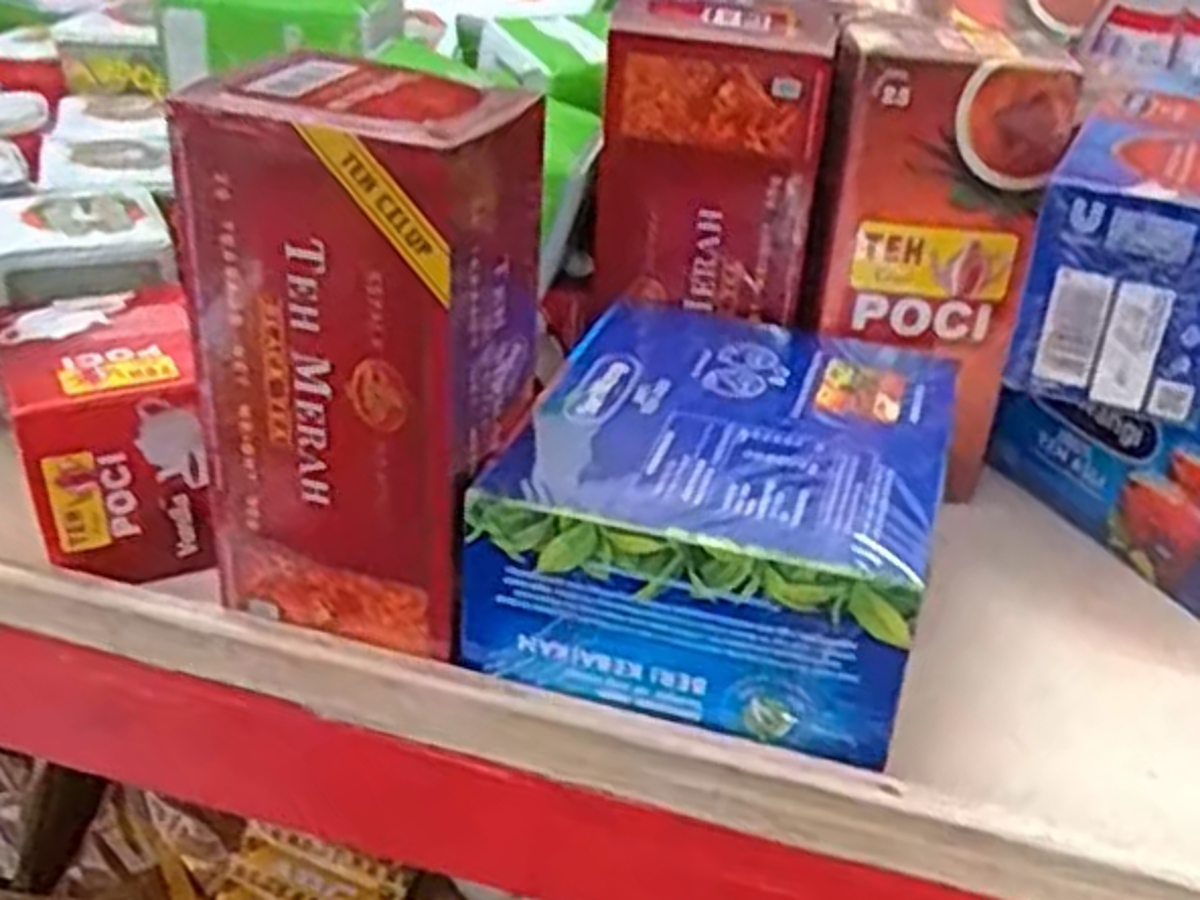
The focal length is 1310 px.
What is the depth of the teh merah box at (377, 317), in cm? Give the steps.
Endpoints: (358, 57), (339, 635)
Physical size ≈ 13.9 cm
Size in the image = √((358 - 339)² + (635 - 57)²) = 578 px
Depth = focal length × physical size / size in the image = 1310 × 13.9 / 578 = 31.5 cm
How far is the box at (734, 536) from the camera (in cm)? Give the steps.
Endpoints: (466, 491), (924, 593)
Physical size ≈ 12.7 cm
Size in the image = √((924 - 466)² + (593 - 491)²) = 469 px
Depth = focal length × physical size / size in the image = 1310 × 12.7 / 469 = 35.5 cm
